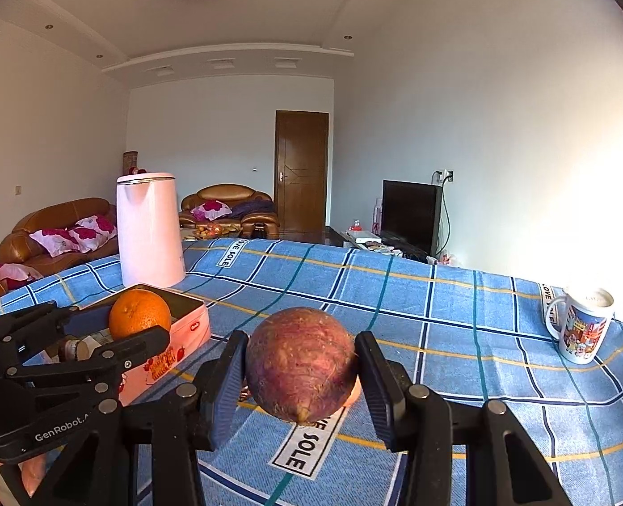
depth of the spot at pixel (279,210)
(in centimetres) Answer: 450 centimetres
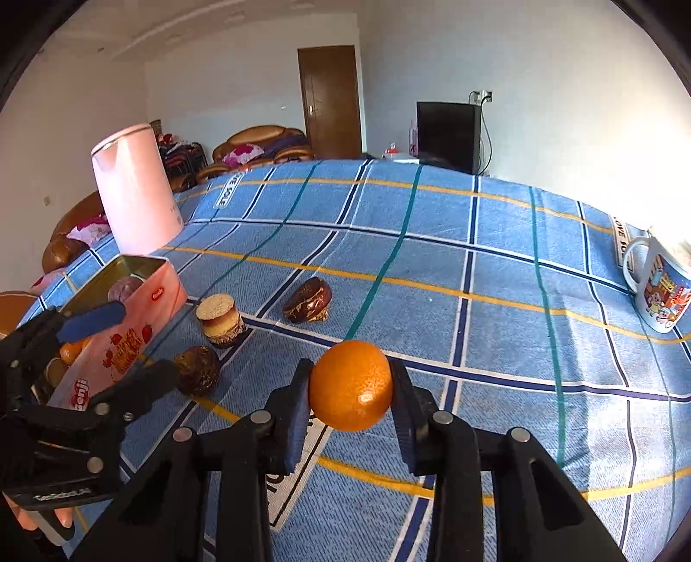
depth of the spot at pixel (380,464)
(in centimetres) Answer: 12 centimetres
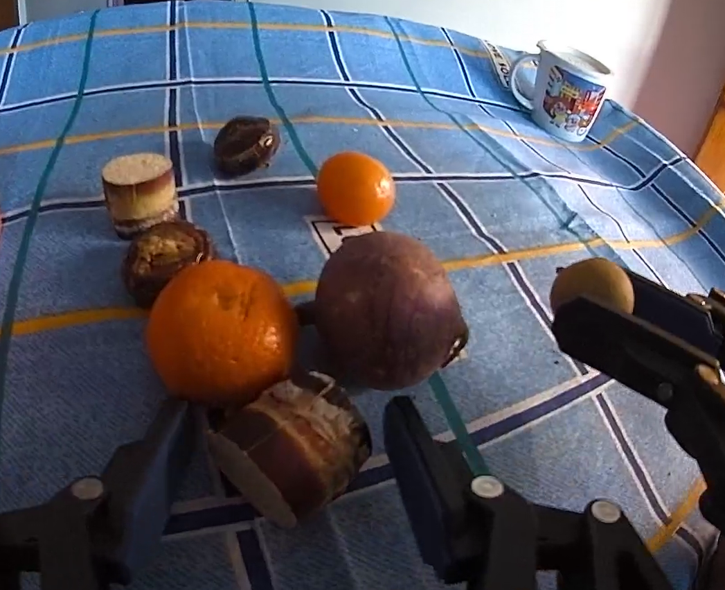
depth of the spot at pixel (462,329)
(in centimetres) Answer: 12 centimetres
